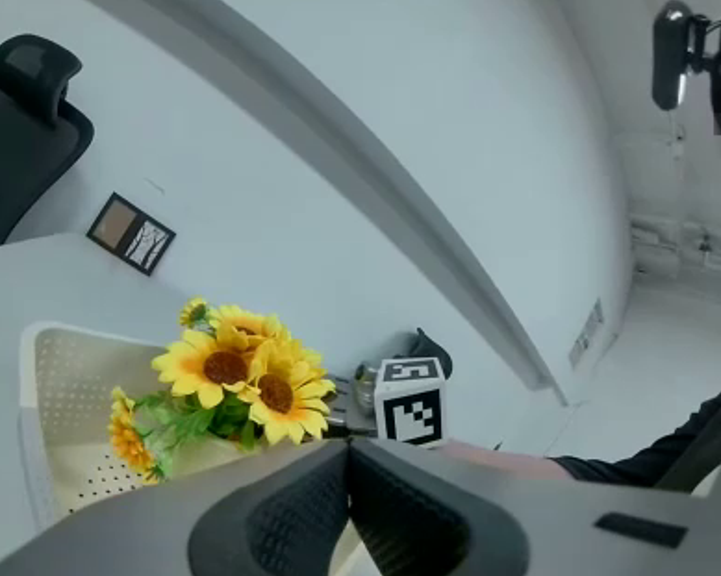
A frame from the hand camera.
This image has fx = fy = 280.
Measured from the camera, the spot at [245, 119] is 72.5cm away.
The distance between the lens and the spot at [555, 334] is 151.2cm.
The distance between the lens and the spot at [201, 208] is 73.4cm.
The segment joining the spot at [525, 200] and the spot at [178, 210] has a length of 130.9cm.
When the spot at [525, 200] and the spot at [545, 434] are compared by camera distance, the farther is the spot at [545, 434].
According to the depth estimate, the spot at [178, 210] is 70.7cm from the camera.
